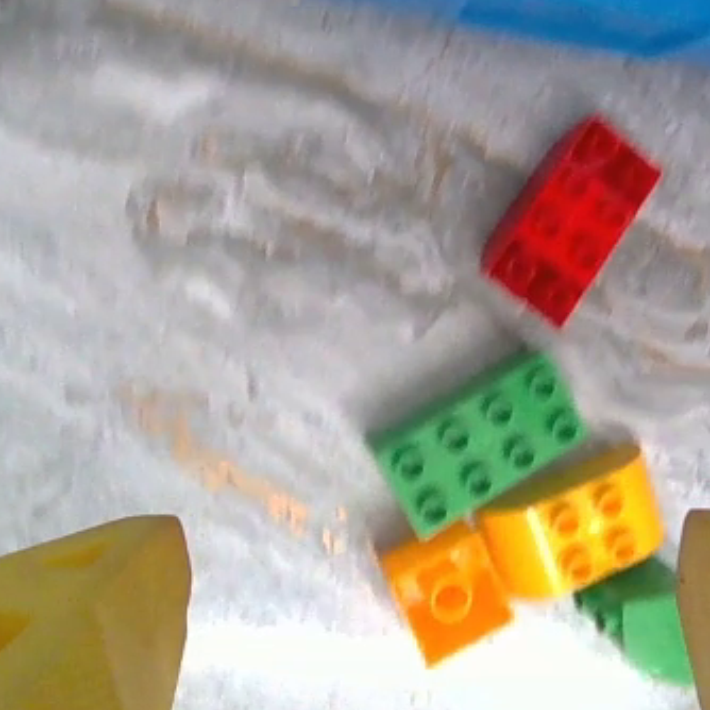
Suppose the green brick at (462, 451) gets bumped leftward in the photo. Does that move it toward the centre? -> Yes
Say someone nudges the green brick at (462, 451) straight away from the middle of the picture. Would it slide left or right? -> Right
